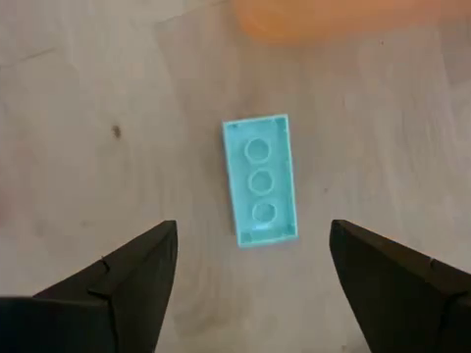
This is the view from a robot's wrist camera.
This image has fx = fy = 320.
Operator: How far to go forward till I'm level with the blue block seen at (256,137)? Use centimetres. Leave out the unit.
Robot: 5.6
